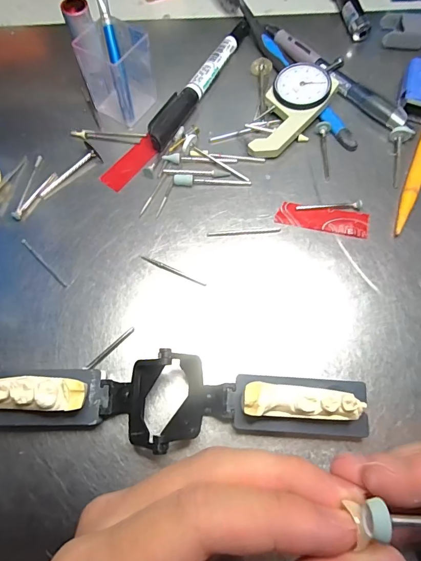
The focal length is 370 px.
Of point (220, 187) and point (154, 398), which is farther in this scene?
point (220, 187)

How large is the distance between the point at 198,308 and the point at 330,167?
12.8cm

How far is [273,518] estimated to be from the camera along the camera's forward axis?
104mm

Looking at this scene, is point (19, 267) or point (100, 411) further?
point (19, 267)

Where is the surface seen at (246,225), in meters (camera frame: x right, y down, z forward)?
(0.022, -0.034, 0.225)

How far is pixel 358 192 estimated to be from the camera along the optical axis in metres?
0.232

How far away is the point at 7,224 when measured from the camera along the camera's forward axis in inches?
9.03

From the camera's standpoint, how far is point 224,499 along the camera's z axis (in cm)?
10.7

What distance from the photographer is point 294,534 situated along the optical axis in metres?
0.102

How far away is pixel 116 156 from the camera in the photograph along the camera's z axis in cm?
24.5

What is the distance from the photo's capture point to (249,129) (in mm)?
250

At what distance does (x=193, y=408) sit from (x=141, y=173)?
14.9cm

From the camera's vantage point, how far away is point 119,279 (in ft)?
0.696

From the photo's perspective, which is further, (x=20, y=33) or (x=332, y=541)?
(x=20, y=33)

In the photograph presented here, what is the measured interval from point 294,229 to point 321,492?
145 millimetres

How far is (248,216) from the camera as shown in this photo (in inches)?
8.93

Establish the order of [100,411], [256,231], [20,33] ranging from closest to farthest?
[100,411]
[256,231]
[20,33]

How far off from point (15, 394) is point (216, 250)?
12.6cm

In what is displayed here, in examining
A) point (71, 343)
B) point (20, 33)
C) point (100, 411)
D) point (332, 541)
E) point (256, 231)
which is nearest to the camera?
point (332, 541)

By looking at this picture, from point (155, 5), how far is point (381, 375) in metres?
0.328

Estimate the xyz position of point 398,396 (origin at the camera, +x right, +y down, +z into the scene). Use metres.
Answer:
(0.096, 0.059, 0.189)

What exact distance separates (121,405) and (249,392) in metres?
0.064

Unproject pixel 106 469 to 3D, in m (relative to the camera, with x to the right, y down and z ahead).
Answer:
(-0.050, 0.092, 0.179)
